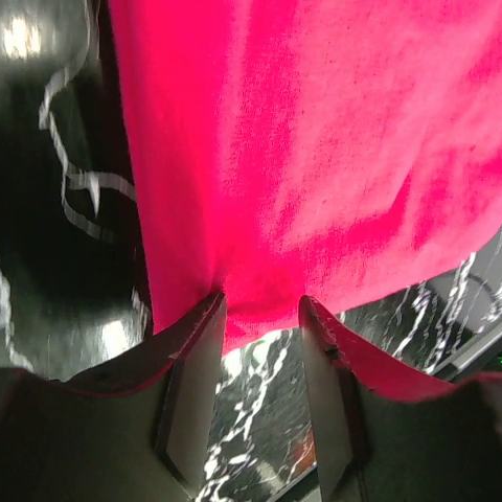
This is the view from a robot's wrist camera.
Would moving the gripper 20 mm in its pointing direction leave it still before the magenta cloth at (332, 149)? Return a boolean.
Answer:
true
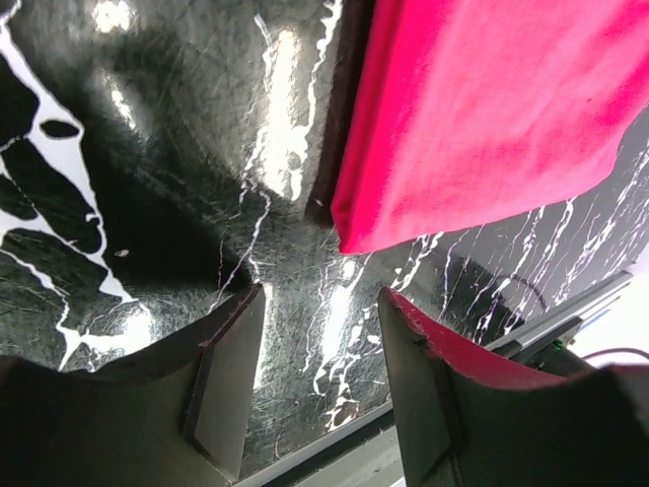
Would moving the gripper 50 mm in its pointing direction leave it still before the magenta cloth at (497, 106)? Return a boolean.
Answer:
true
